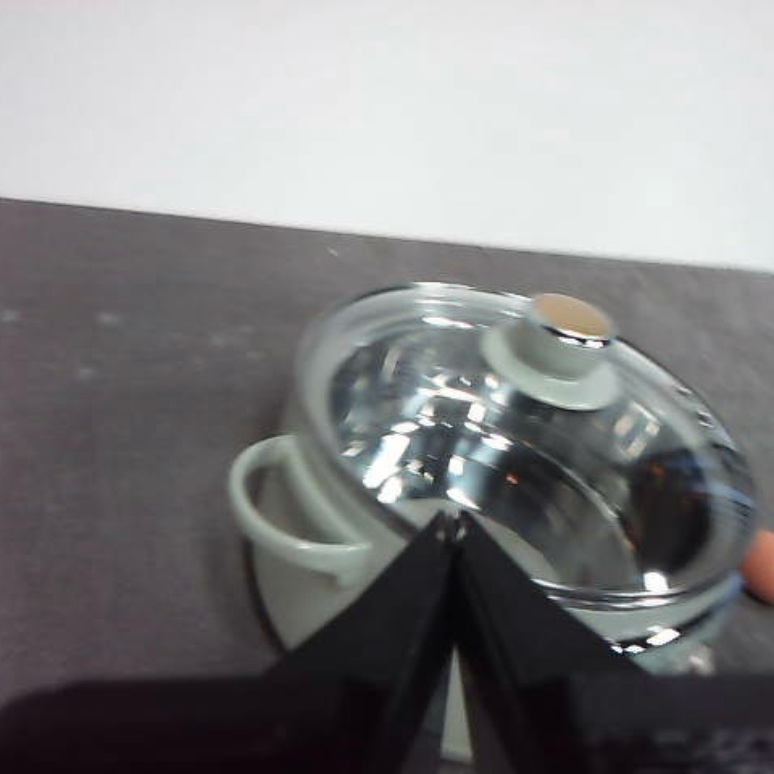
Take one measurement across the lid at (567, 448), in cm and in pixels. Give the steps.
True size ≈ 23.8 cm
Edges: (305, 337), (751, 527)
Size in pixels = sqrt((751 - 305)^2 + (527 - 337)^2) = 485 px
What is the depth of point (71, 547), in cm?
39.0
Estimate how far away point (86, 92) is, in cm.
63.8
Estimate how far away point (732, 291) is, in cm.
101.0
